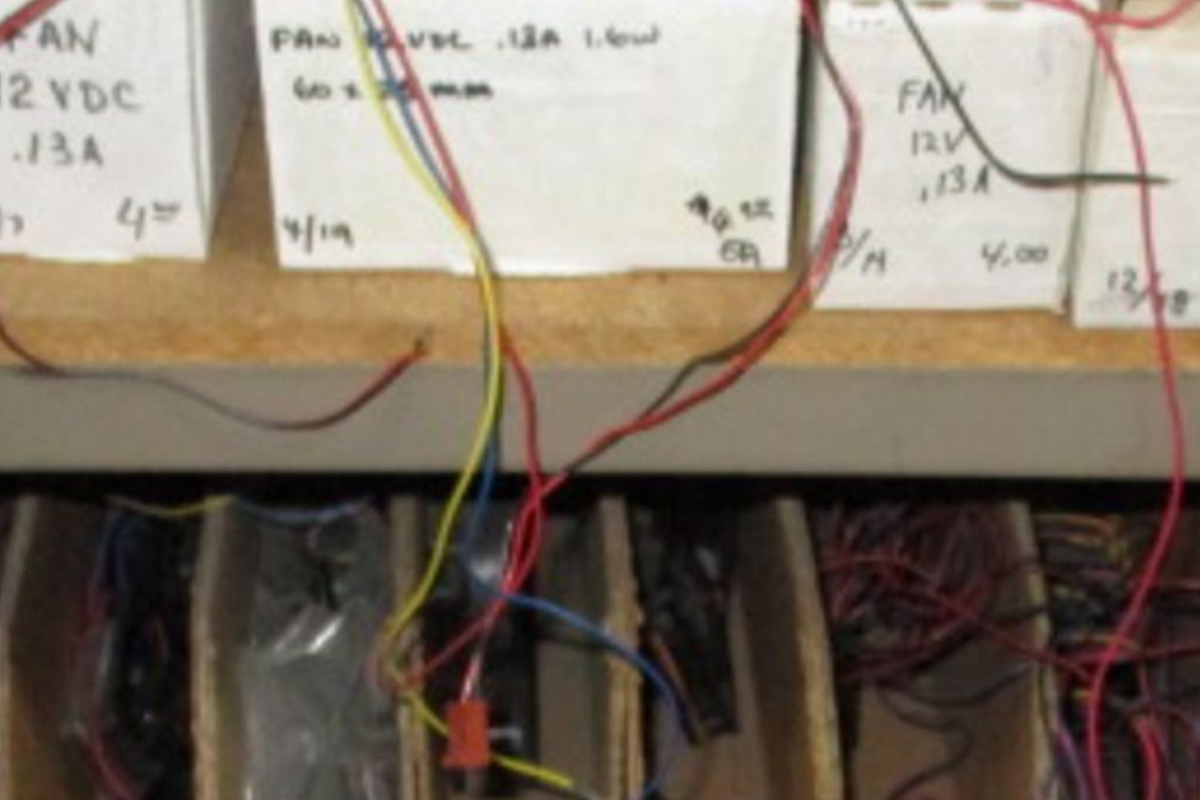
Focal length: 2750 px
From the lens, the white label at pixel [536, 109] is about 75.1 centimetres away.
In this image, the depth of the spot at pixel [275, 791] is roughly 97.1 centimetres.
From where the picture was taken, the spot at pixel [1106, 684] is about 100.3 centimetres away.
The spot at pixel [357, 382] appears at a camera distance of 77.1 centimetres.
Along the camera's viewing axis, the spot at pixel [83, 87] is 75.0 centimetres out.
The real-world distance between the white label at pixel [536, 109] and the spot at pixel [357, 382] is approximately 9.1 centimetres.
